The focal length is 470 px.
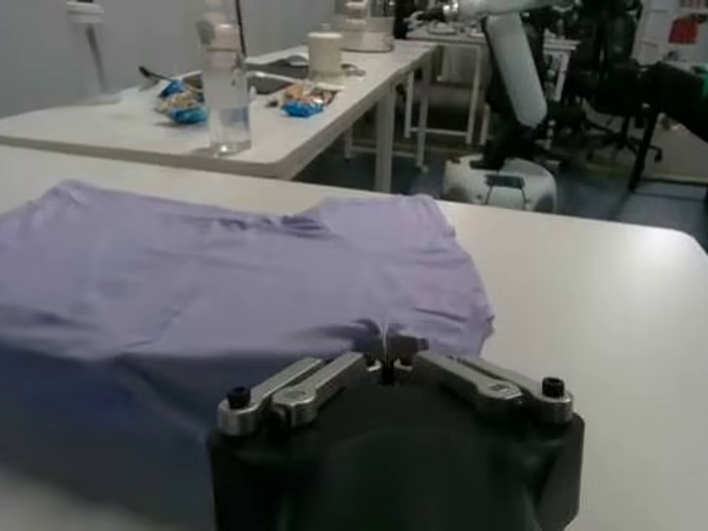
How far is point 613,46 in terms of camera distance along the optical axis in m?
3.295

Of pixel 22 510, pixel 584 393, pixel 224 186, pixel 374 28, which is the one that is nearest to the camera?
pixel 22 510

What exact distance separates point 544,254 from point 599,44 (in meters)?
3.666

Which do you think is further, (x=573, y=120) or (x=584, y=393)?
(x=573, y=120)

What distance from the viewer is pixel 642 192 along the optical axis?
9.738 feet

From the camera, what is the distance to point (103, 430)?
0.310 m

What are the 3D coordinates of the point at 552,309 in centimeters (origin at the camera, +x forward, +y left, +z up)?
(41.7, -18.3, -4.0)

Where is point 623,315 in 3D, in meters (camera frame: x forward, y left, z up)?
(0.411, -0.248, -0.046)

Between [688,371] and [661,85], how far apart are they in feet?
9.458

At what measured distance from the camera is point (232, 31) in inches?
28.27

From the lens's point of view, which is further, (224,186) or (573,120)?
(573,120)

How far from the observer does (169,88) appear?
3.523 ft

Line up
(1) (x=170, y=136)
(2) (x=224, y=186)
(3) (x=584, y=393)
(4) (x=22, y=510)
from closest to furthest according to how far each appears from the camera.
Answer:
(4) (x=22, y=510) → (3) (x=584, y=393) → (2) (x=224, y=186) → (1) (x=170, y=136)

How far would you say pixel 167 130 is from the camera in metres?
0.880

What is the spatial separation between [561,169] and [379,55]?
1997mm

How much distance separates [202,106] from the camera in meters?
1.009

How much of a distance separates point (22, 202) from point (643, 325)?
690 millimetres

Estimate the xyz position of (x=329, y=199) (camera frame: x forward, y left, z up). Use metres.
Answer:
(0.604, 0.029, 0.083)

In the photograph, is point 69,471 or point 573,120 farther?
point 573,120

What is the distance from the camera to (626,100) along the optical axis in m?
3.246

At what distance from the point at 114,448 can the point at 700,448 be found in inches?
14.60

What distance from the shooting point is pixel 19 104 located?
49.26 inches

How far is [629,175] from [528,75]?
1842 millimetres
